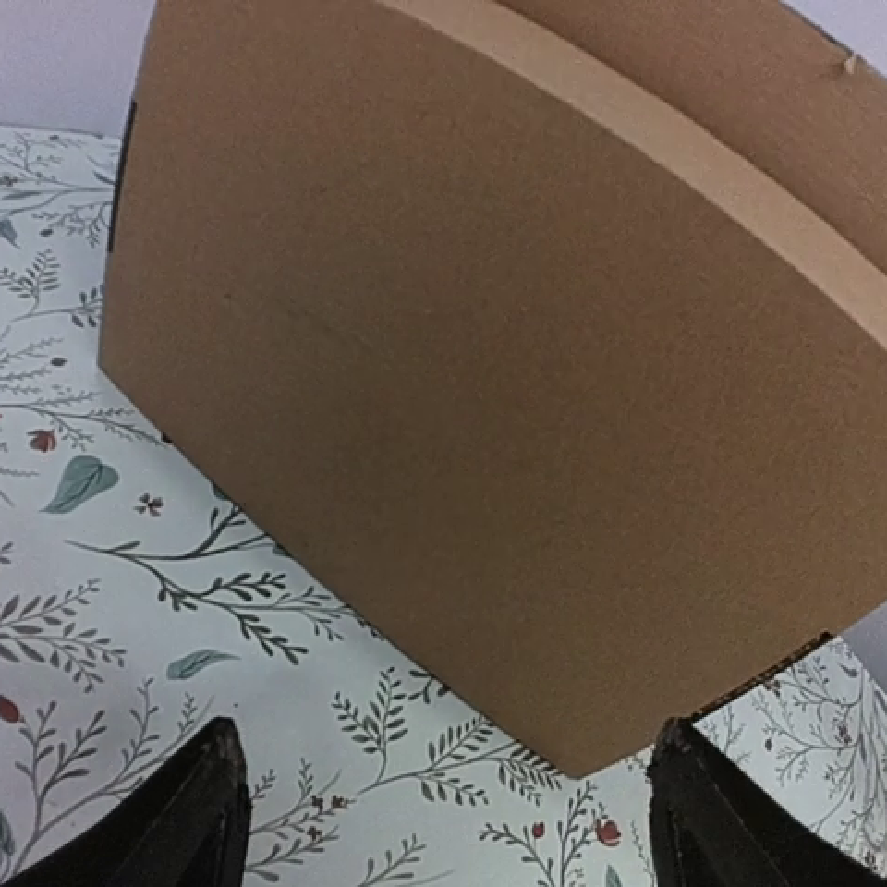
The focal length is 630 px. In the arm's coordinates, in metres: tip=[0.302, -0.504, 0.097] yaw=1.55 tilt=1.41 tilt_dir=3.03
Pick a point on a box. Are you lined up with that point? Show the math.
Box: pixel (570, 388)
Going straight down, the gripper lands at: (281, 869)
Offset right in the image ~ 0.013 m
Offset up in the image ~ 0.078 m
Image right, in the arm's axes = (cos(yaw), sin(yaw)) = (cos(1.55), sin(1.55)) = (0.021, 1.000)
Image up, in the arm's axes = (-sin(yaw), cos(yaw)) = (-1.000, 0.021)
Move = offset right * image right + offset up * image up = 0.013 * (0.021, 1.000) + 0.078 * (-1.000, 0.021) = (-0.078, 0.015) m
Target = tip + move = (0.302, -0.504) + (-0.078, 0.015) = (0.224, -0.489) m
Length of the move = sqrt((-0.078)**2 + 0.015**2) = 0.079 m
Lined up (within 0.02 m)? 0.079 >= 0.02, so no
